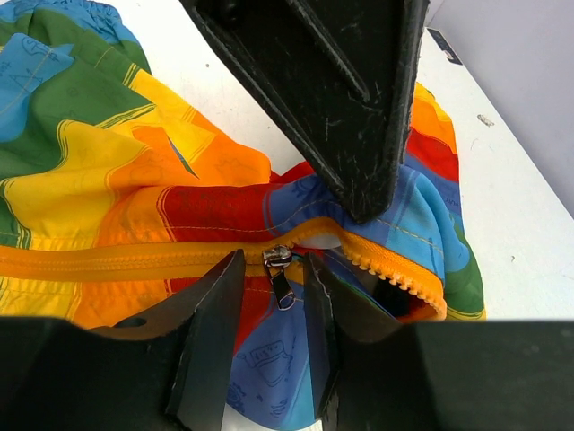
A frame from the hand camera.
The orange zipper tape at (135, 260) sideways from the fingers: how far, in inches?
left 2.5
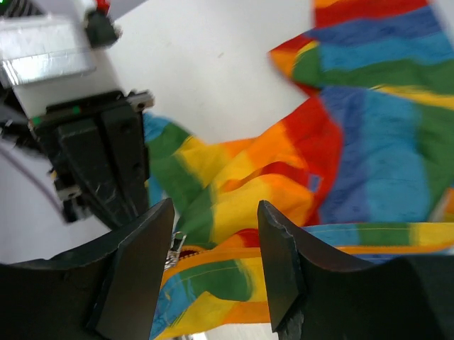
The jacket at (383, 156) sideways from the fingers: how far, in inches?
right 7.3
